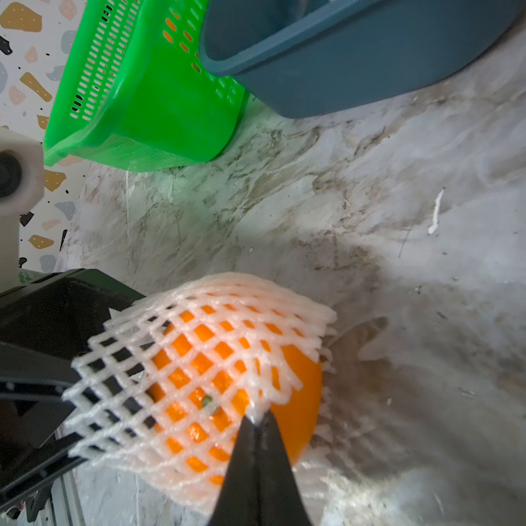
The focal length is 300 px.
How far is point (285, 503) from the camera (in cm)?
6.1
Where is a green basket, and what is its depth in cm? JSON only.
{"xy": [143, 114], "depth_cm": 18.7}
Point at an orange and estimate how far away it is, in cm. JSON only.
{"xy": [295, 415], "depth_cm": 10.1}
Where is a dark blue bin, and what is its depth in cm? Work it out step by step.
Pixel: (321, 57)
Edge pixels: (200, 58), (474, 58)
Size in the image = 474 - 200 = 274 px
Physical size ≈ 13.2 cm
Distance from the camera = focal length · physical size / size in the image = 300 · 13.2 / 274 = 14.5 cm
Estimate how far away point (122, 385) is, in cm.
10.0
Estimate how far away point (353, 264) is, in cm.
14.7
